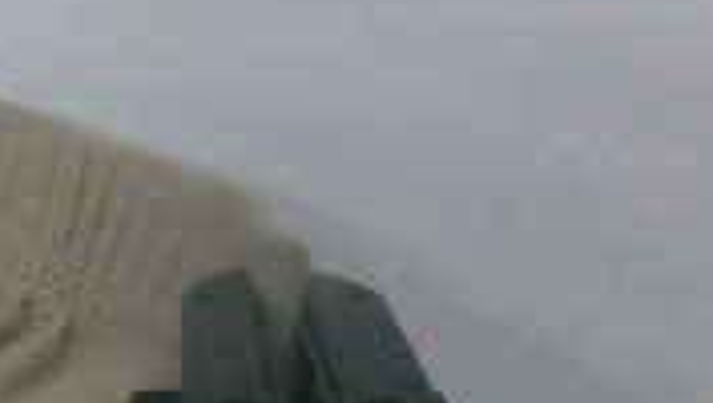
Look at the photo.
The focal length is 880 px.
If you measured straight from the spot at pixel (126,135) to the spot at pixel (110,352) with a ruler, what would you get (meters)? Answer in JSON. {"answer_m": 0.044}
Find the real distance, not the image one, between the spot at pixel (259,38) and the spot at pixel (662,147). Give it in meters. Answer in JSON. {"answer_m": 0.063}
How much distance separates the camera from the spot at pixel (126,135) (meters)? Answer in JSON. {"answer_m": 0.133}
